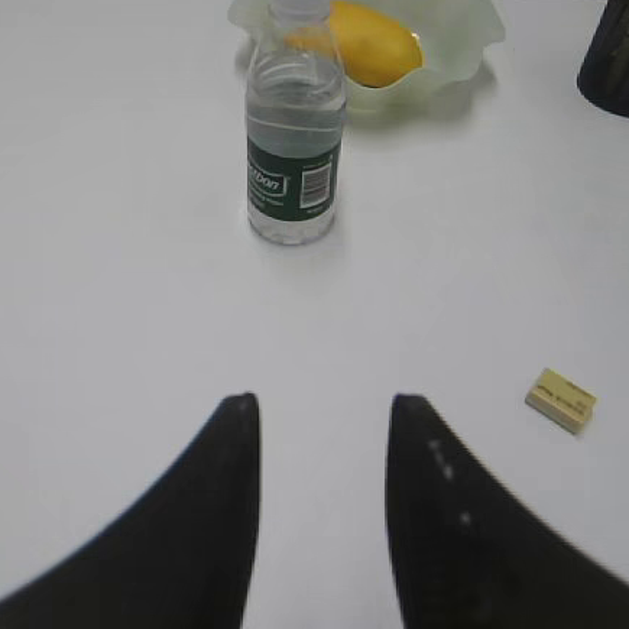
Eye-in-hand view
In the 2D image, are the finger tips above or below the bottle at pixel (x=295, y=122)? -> below
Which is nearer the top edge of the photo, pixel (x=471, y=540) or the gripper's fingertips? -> the gripper's fingertips
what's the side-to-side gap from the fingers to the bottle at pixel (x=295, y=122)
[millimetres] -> 11 mm to the left
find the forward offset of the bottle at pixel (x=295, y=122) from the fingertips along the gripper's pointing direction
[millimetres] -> around 296 mm
